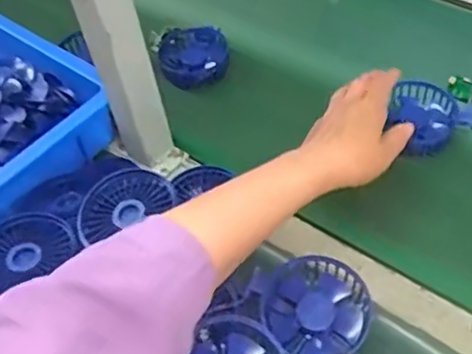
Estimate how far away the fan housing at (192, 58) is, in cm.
79.2
